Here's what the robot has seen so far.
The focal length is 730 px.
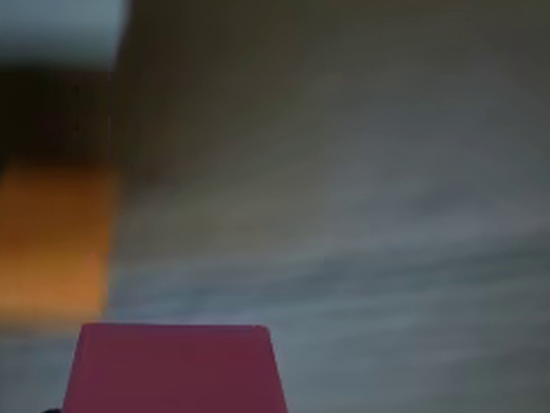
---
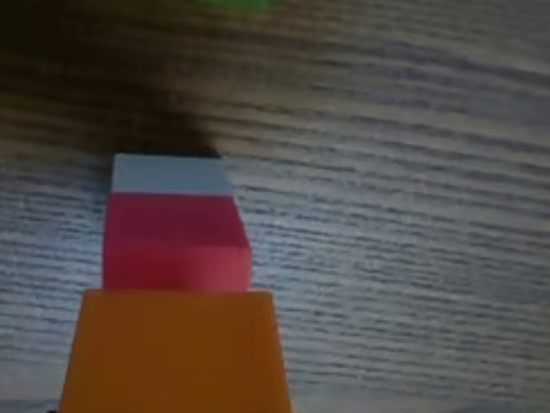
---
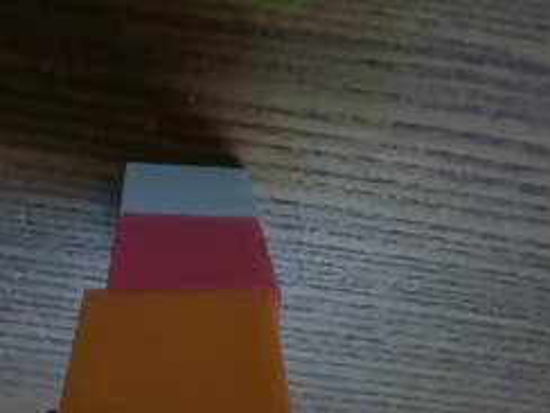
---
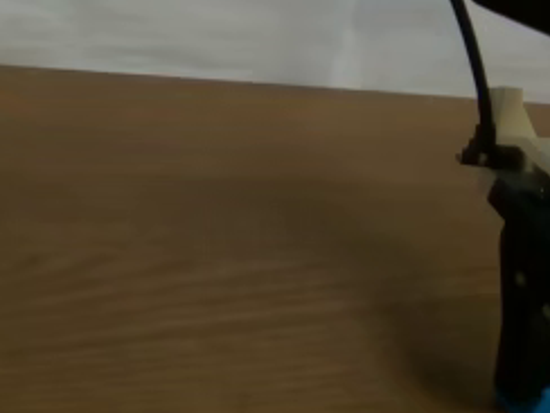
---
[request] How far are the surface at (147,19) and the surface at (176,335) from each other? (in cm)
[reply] Close to 33.1 cm.
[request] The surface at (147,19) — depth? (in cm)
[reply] Close to 60.6 cm.
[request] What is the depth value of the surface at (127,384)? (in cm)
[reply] Estimated at 33.5 cm.
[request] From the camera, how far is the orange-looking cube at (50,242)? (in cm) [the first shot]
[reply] Looks like 15.0 cm.
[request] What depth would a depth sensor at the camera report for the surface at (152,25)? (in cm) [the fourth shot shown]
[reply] The surface at (152,25) sits about 61.0 cm away.
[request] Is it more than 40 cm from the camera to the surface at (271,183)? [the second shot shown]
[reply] Nope.
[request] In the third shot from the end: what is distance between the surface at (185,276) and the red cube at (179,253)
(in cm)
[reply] The distance is about 0.4 cm.
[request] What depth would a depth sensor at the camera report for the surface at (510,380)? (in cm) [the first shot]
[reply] Somewhere near 20.8 cm.
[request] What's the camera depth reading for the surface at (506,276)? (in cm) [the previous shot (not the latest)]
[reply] 17.7 cm, roughly.
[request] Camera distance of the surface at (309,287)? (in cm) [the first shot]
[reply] Estimated at 18.9 cm.
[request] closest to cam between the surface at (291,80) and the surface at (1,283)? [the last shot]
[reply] The surface at (1,283), it seems.
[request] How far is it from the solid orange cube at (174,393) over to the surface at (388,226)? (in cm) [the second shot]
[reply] It comes to 11.3 cm.
